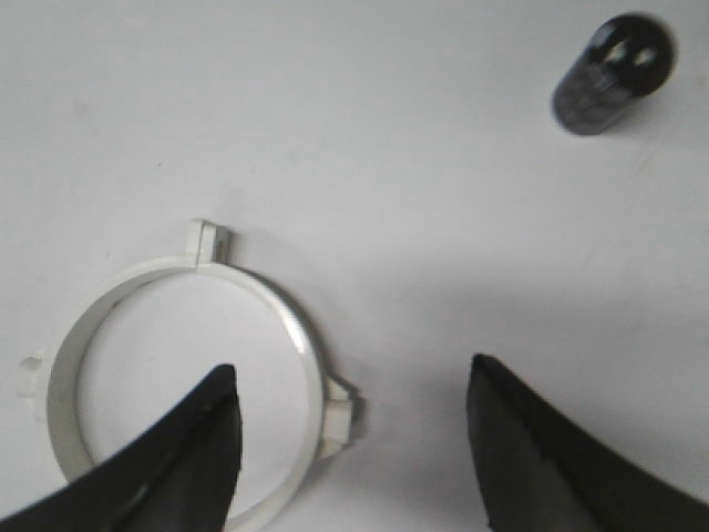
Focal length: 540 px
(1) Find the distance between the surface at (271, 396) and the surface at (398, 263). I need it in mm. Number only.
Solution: 80
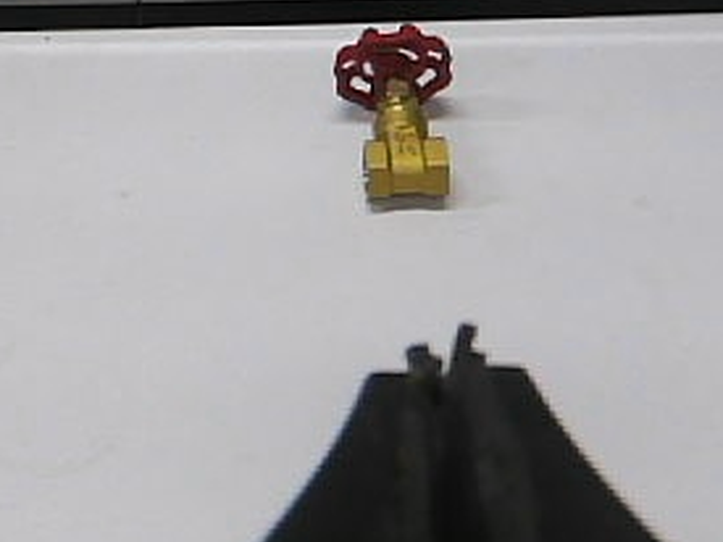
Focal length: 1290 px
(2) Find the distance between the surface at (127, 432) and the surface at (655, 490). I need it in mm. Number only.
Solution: 179
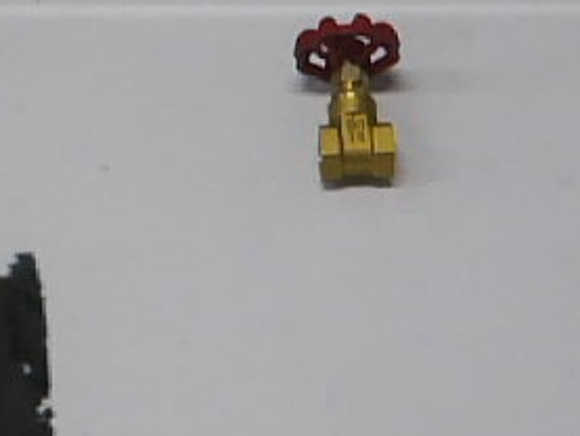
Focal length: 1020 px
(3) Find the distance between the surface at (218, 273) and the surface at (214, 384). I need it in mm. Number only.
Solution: 51
